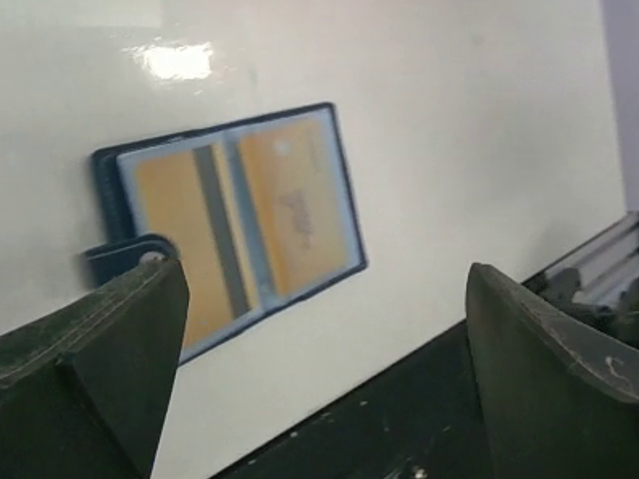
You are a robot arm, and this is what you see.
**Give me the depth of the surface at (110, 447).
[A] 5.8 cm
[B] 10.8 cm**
[B]

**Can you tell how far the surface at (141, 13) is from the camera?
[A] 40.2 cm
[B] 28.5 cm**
[B]

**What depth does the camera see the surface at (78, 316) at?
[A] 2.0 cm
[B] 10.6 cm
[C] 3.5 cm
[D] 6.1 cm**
[B]

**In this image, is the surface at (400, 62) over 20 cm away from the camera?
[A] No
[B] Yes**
[B]

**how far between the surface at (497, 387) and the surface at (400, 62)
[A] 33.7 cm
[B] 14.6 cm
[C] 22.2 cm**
[A]

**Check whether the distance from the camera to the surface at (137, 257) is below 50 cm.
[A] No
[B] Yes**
[B]

